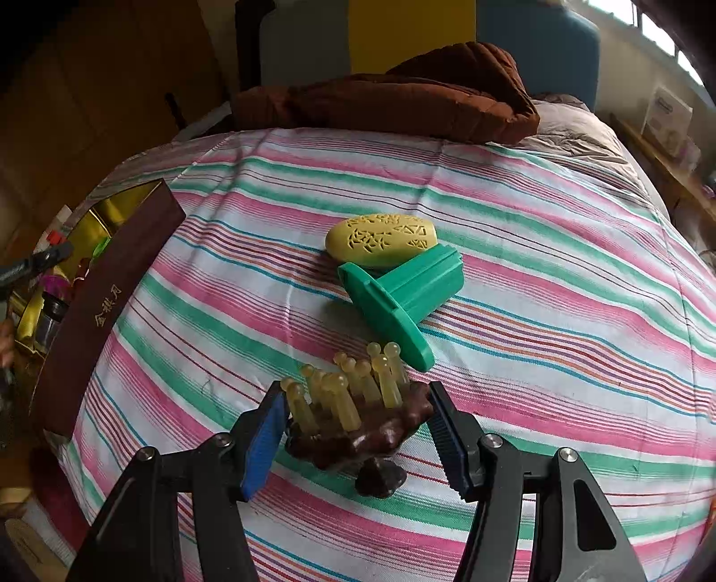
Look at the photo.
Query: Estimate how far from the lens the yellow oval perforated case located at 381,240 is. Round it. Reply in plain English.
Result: Approximately 7 inches.
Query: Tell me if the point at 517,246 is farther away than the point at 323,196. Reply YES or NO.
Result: NO
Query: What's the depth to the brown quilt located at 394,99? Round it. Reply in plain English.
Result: About 10 inches from the camera.
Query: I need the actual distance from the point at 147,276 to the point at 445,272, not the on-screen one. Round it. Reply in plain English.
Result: 10 inches
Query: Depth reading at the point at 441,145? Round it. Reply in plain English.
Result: The camera is 10 inches from the point at 441,145.
